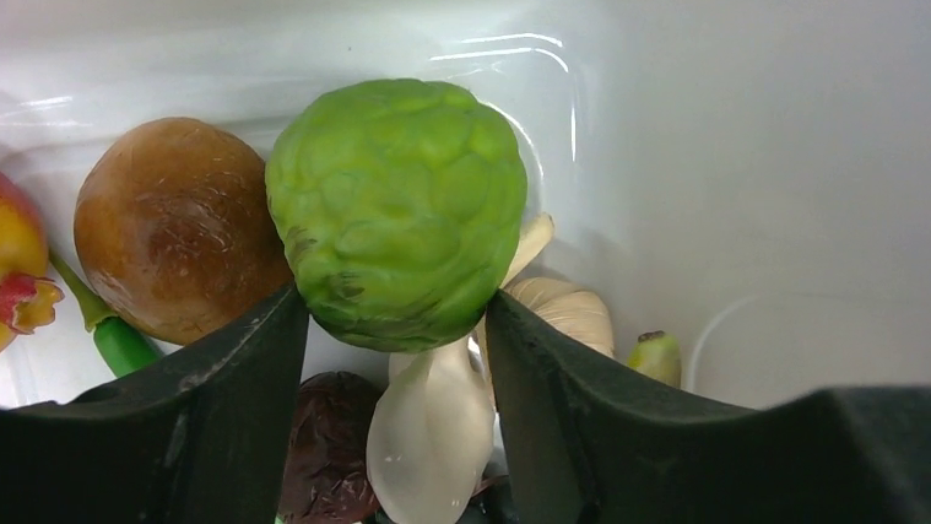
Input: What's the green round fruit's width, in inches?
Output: Around 2.4 inches across.
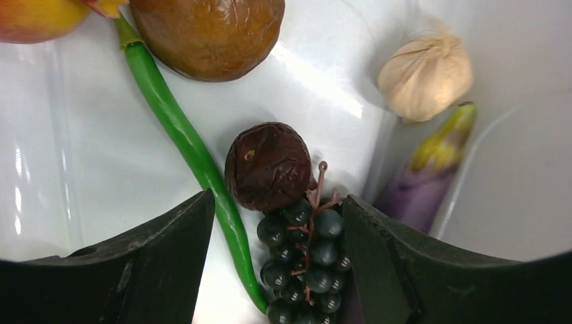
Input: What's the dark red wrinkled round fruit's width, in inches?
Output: Around 1.8 inches across.
